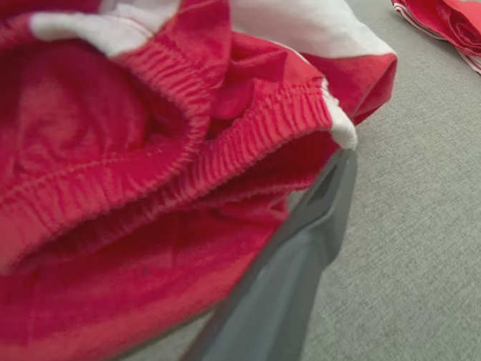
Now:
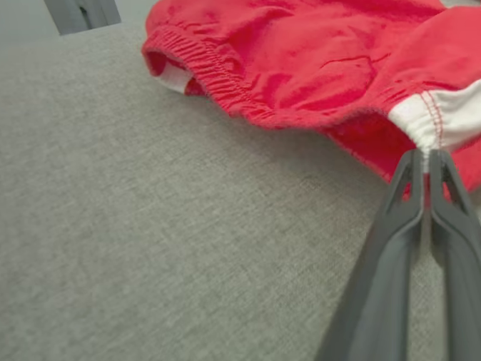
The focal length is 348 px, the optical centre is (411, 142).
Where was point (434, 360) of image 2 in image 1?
out of view
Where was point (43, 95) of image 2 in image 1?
out of view
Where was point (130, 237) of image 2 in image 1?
out of view
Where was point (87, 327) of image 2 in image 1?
out of view
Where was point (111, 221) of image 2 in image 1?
out of view
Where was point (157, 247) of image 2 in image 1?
out of view
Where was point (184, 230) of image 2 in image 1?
out of view
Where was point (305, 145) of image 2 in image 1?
hidden
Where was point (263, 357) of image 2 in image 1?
out of view
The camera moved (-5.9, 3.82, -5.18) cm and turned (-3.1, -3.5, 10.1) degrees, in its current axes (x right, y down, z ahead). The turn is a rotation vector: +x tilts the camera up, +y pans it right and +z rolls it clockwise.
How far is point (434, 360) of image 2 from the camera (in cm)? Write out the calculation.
Match in image 1: out of view, so can't triangulate
Estimated depth ≈ 12.1 cm
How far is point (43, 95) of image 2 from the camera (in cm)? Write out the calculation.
Match in image 1: out of view, so can't triangulate
Estimated depth ≈ 18.1 cm
